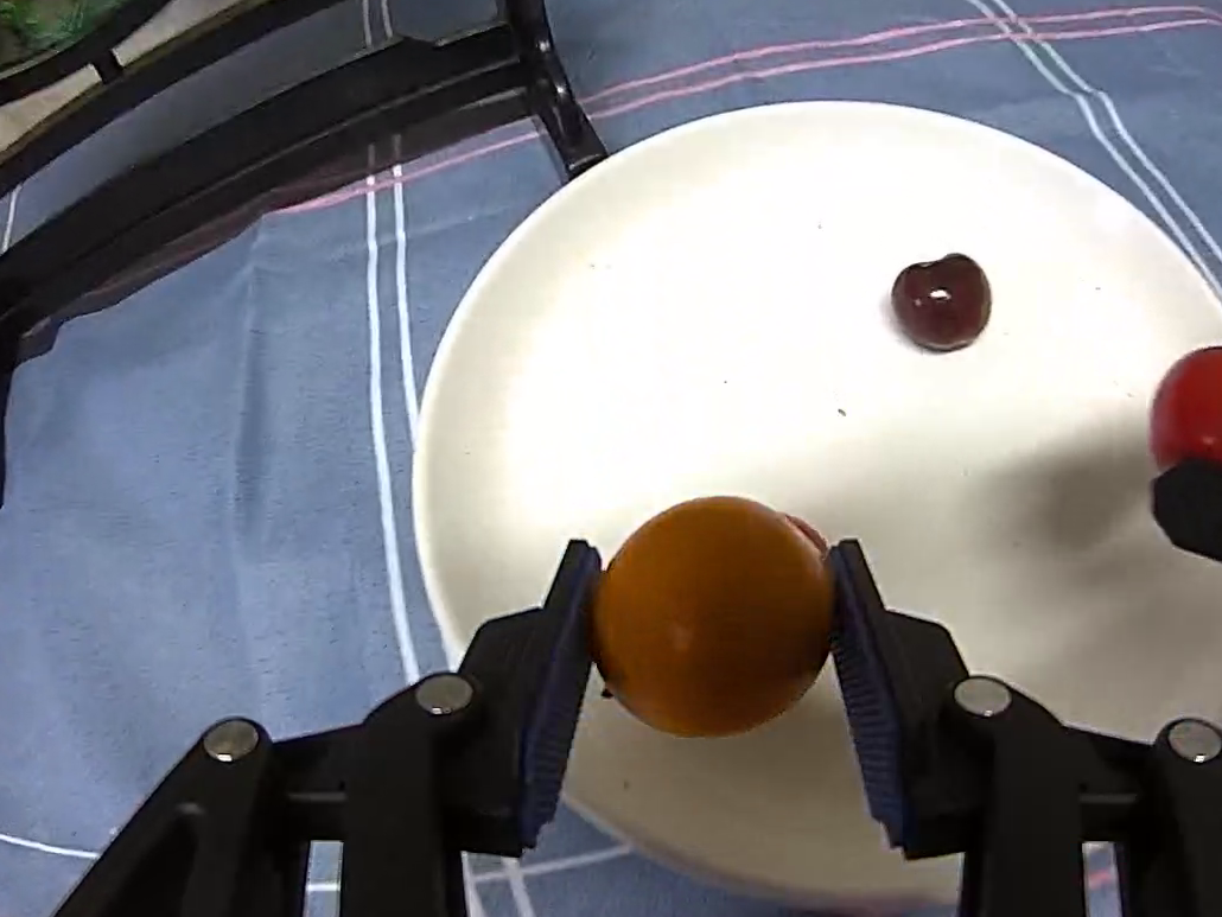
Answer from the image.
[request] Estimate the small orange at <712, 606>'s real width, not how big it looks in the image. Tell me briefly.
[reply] Maybe 35 mm.
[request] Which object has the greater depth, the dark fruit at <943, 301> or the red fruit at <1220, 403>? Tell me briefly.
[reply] That's the dark fruit.
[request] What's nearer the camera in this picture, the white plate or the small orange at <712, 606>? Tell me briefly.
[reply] The closer one is the small orange.
